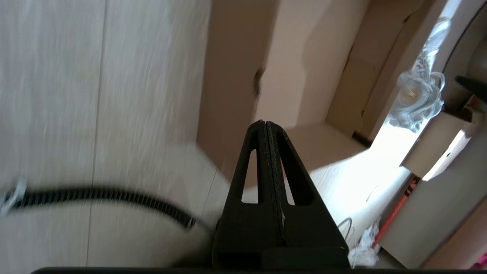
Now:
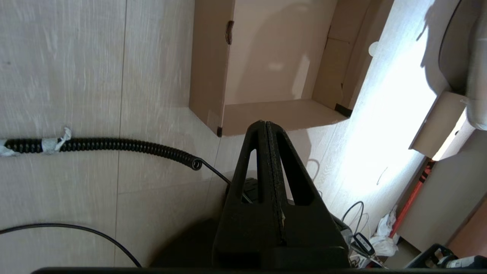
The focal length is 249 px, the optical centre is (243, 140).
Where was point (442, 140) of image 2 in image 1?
[434, 160]
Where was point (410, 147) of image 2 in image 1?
[401, 164]
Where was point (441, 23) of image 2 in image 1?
[447, 47]
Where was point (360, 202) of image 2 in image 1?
[349, 219]
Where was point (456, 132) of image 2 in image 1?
[448, 154]
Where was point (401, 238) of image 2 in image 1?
[381, 248]
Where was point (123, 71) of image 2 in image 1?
[99, 109]
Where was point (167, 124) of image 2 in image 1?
[153, 164]
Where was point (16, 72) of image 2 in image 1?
out of view
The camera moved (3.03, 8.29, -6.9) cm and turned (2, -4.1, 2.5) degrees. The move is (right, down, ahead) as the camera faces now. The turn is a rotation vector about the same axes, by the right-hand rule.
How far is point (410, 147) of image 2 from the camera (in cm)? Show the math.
Same point in image 1: (401, 164)
Lens distortion: small
Corrected for the turn = (401, 164) rotated by (-2, 4.1, -2.5) degrees = (429, 167)
Shift in y = 167 - 147 = 20 px
Pixels from centre = 167 - 140 = 27 px
Depth = (focal length * move down - pixels from centre * move ahead) / shift = (249 * 8.29 - 27 * (-6.9)) / 20 = (2064.21 - (-186.3)) / 20 = 2250.51 / 20 = 112.5 cm
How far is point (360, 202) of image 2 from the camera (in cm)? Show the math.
Same point in image 1: (349, 219)
Lens distortion: small
Corrected for the turn = (349, 219) rotated by (-2, 4.1, -2.5) degrees = (376, 226)
Shift in y = 226 - 202 = 24 px
Pixels from centre = 226 - 140 = 86 px
Depth = (focal length * move down - pixels from centre * move ahead) / shift = (249 * 8.29 - 86 * (-6.9)) / 24 = (2064.21 - (-593.4)) / 24 = 2657.61 / 24 = 110.7 cm
